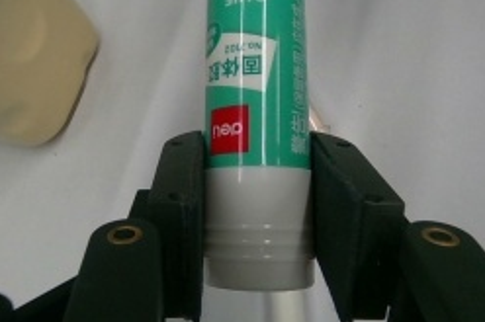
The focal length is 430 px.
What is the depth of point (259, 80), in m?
0.082
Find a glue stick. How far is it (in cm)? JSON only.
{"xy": [257, 174], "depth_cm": 8.0}
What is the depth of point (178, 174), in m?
0.079
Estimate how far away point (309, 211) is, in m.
0.085
